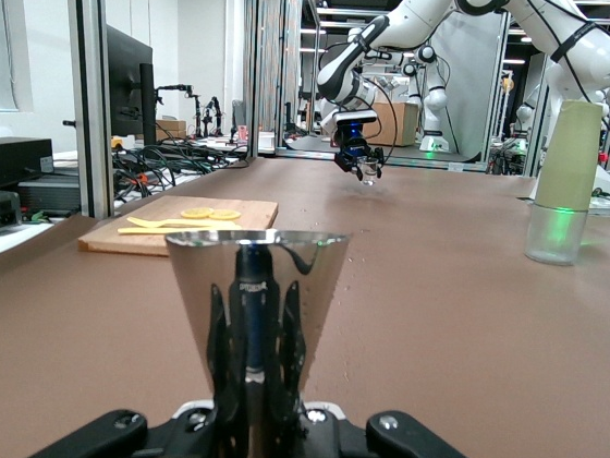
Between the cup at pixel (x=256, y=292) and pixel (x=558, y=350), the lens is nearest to the cup at pixel (x=256, y=292).
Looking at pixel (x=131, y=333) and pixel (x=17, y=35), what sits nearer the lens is pixel (x=131, y=333).
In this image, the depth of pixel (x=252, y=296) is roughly 98 millimeters.
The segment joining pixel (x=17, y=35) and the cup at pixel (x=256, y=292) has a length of 3486 millimeters.
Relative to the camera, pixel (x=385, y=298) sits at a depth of 475 millimeters.
